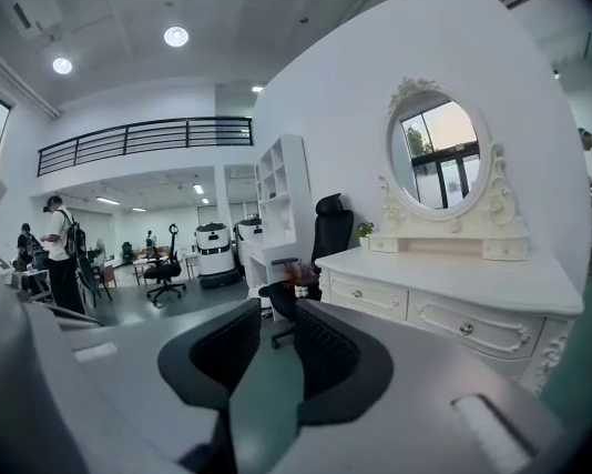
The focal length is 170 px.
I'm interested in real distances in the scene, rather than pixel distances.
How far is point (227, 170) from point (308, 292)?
3394mm

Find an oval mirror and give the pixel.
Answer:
[440, 153]

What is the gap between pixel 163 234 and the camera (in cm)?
389.5

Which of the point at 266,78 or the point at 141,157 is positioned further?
the point at 266,78

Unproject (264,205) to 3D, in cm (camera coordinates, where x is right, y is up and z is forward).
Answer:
(-44.1, 43.4, 228.5)

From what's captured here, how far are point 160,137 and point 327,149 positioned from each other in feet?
12.173

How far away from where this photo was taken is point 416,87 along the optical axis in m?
0.515

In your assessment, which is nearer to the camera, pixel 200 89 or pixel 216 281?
pixel 216 281

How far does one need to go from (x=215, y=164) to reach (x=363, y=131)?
3.186 meters

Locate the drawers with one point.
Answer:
(462,325)

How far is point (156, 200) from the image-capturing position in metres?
3.684

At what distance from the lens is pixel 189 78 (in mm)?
2389

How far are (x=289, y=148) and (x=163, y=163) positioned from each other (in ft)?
9.727

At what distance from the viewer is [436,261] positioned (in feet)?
1.846

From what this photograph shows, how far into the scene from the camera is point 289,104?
5.616 ft

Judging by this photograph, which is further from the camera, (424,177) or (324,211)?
(324,211)

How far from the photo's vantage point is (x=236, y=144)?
10.842 feet

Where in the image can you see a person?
[62, 254]

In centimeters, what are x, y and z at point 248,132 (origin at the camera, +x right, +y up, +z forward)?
(-108.1, 243.1, 337.8)

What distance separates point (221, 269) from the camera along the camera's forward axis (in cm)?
254.4
